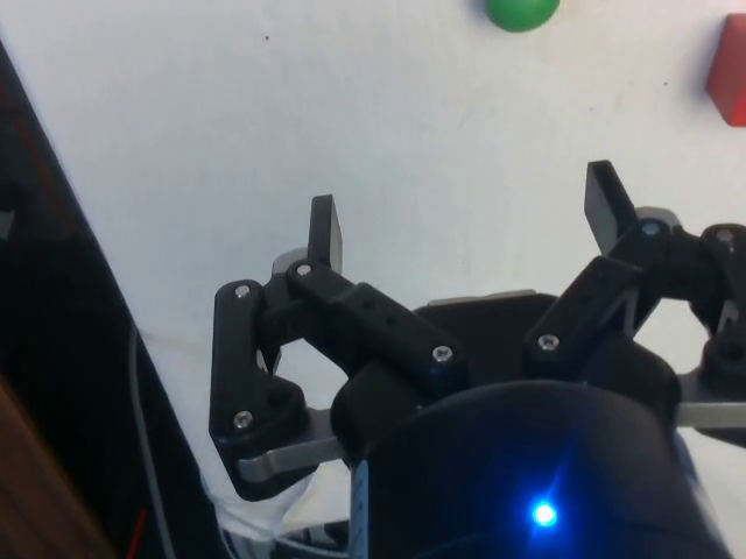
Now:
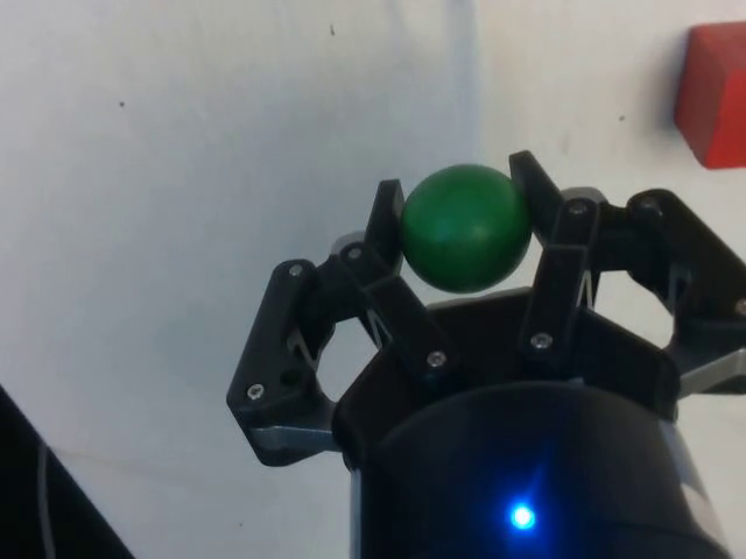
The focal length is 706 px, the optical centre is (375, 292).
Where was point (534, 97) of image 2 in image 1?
[599, 59]
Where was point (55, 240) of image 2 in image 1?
[186, 143]
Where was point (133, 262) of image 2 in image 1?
[247, 169]
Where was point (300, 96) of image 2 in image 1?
[412, 40]
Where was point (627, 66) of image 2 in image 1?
[675, 42]
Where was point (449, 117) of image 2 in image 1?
[528, 69]
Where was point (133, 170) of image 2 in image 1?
[264, 90]
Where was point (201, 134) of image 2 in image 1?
[325, 65]
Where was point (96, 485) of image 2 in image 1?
[170, 367]
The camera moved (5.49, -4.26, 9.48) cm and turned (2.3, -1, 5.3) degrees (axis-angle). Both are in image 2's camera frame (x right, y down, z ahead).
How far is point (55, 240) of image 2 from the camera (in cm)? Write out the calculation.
Match in image 1: (186, 143)
Lens distortion: small
Without the rotation = (186, 143) rotated by (-2.3, 1, -5.3) degrees = (189, 190)
Disparity in x = 189 − 55 = 134 px
Pixels from centre = 189 − 375 = -186 px
Depth = (focal length × move right − pixels from centre × move ahead) / disparity = (706 × 5.49 − (-186) × 9.48) / 134 = (3875.94 − (-1763.28)) / 134 = 5639.22 / 134 = 42.1 cm
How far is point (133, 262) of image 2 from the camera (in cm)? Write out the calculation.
Match in image 1: (247, 169)
Lens distortion: small
Without the rotation = (247, 169) rotated by (-2.3, 1, -5.3) degrees = (251, 210)
Disparity in x = 251 − 133 = 118 px
Pixels from centre = 251 − 375 = -124 px
Depth = (focal length × move right − pixels from centre × move ahead) / disparity = (706 × 5.49 − (-124) × 9.48) / 118 = (3875.94 − (-1175.52)) / 118 = 5051.46 / 118 = 42.8 cm
